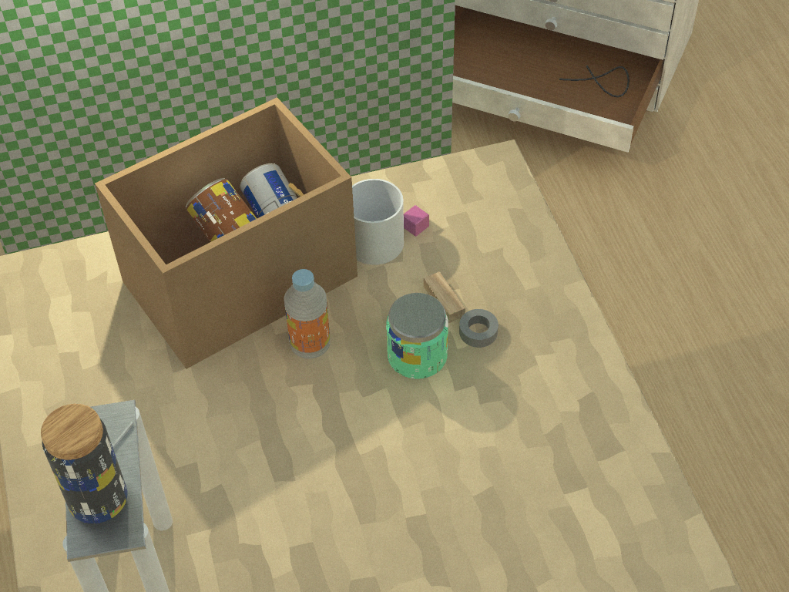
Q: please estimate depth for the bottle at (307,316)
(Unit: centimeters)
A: 182
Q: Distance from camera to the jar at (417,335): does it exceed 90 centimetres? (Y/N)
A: Y
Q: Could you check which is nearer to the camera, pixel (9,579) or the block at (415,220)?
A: block at (415,220)
